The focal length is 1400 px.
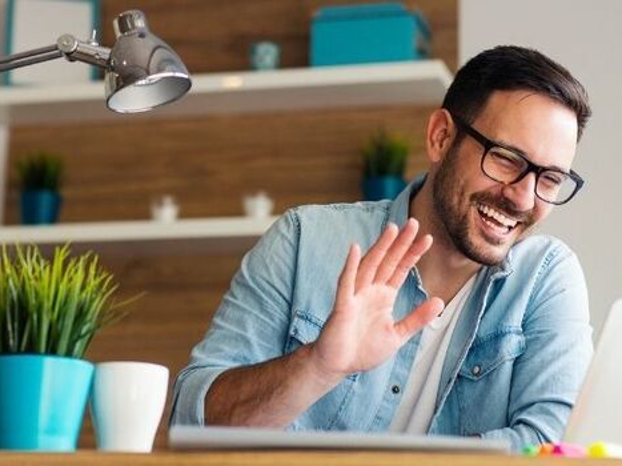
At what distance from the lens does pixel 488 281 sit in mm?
2341

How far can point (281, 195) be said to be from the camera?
393 cm

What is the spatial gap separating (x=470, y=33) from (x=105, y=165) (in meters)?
1.12

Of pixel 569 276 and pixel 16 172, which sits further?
pixel 16 172

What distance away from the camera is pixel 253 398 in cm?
198

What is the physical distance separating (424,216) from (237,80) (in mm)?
1464

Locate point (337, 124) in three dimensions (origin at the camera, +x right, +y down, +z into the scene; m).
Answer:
(0.07, -0.30, 3.93)

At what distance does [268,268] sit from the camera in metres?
2.32

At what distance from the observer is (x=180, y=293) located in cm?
398

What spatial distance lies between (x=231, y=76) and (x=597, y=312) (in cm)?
115

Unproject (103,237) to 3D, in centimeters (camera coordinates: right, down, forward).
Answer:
(-57, 1, 381)

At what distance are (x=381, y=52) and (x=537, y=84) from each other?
56.5 inches

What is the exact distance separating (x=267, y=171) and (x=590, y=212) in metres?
0.91

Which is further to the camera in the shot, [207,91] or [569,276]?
[207,91]

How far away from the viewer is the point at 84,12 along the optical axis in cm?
410

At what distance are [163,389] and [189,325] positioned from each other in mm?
2296

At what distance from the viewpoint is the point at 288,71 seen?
3.76 meters

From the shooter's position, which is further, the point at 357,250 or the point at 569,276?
the point at 569,276

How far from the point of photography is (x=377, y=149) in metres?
3.78

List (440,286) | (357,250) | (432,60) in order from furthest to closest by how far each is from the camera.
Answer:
(432,60) > (440,286) > (357,250)

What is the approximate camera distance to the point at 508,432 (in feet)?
6.83

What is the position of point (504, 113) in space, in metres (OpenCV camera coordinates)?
(0.32, -0.20, 2.34)

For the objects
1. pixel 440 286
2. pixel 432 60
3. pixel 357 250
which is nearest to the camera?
pixel 357 250
